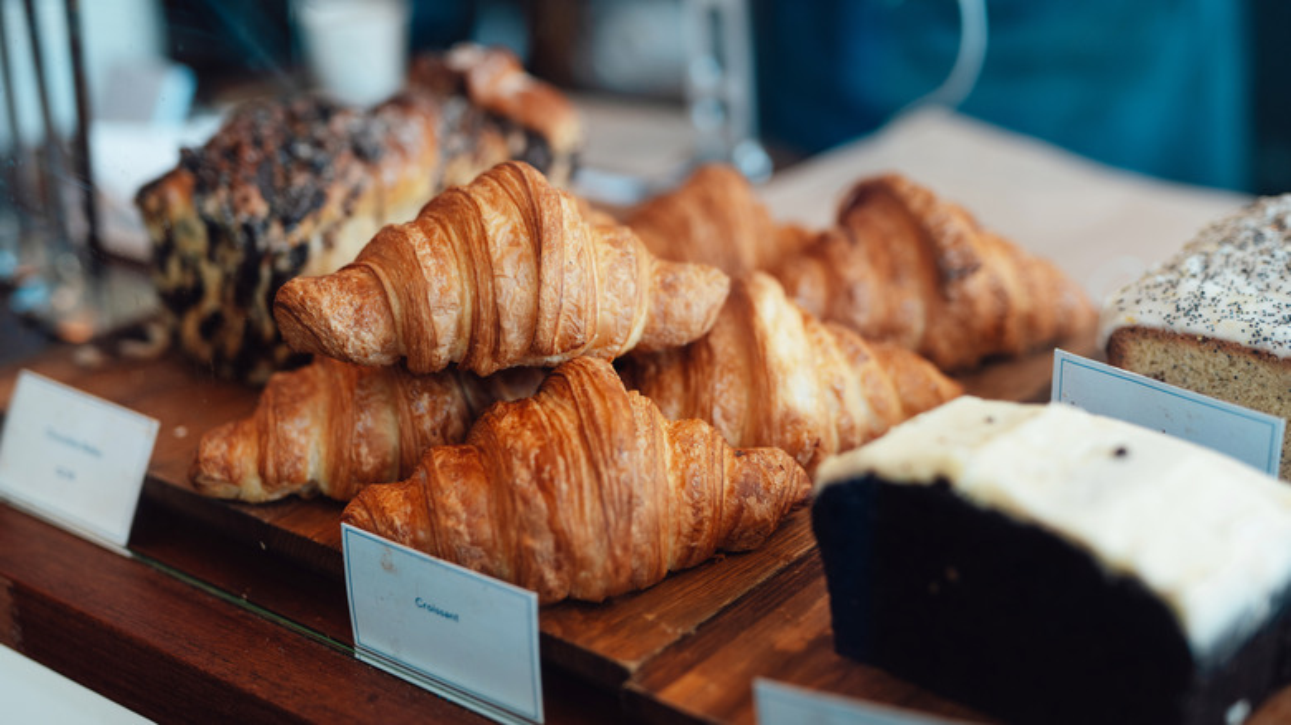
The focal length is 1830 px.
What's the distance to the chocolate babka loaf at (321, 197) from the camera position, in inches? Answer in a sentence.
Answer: The camera sees the chocolate babka loaf at (321, 197) at a depth of 30.1in.
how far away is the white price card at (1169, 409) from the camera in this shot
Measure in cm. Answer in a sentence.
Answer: The camera is separated from the white price card at (1169, 409) by 61.8cm.
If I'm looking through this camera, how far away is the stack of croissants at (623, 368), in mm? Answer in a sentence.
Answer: Along the camera's viewing axis, the stack of croissants at (623, 368) is 697mm out.
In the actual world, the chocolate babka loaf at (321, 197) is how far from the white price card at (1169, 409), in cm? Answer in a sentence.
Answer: In the real scene, the chocolate babka loaf at (321, 197) and the white price card at (1169, 409) are separated by 35.4cm, point to point.
